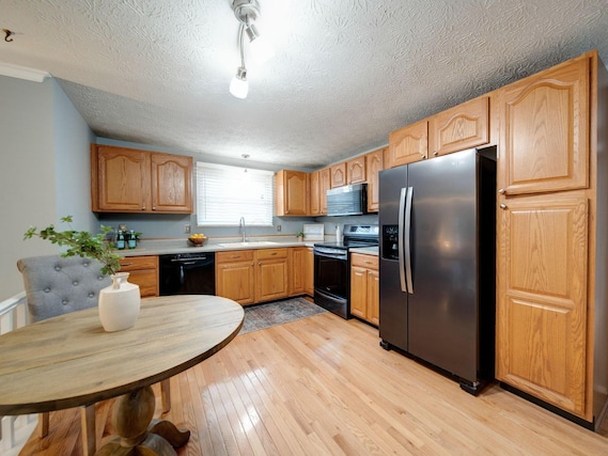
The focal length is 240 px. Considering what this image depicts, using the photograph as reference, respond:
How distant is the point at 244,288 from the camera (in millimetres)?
3465

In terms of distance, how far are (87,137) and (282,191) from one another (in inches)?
96.9

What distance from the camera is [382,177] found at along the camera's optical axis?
89.9 inches

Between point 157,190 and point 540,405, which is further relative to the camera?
point 157,190

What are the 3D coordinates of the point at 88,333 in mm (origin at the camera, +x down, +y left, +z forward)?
(449, 910, 1078)

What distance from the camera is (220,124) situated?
2.70 metres

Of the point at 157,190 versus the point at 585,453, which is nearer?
the point at 585,453

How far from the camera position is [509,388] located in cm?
165

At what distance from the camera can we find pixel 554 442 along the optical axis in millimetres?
1250

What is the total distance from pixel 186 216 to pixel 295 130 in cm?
206

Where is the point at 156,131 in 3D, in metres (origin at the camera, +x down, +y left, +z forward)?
(-1.14, 1.73, 2.96)

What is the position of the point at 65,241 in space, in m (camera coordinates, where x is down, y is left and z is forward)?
(0.06, 0.98, 1.06)

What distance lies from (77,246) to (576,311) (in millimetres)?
2576

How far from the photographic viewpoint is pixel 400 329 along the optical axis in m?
2.13

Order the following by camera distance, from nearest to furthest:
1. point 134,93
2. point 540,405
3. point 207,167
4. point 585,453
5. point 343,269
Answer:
point 585,453, point 540,405, point 134,93, point 343,269, point 207,167

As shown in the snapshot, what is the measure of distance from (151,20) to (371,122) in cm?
201

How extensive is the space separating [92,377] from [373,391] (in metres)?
1.65

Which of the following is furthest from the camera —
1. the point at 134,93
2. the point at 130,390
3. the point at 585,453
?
the point at 134,93

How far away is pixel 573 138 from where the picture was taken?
1.31 m

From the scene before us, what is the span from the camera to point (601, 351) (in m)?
1.38

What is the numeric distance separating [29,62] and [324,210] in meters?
3.27

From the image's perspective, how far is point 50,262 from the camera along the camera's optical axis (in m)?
1.52

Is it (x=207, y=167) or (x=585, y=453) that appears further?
(x=207, y=167)
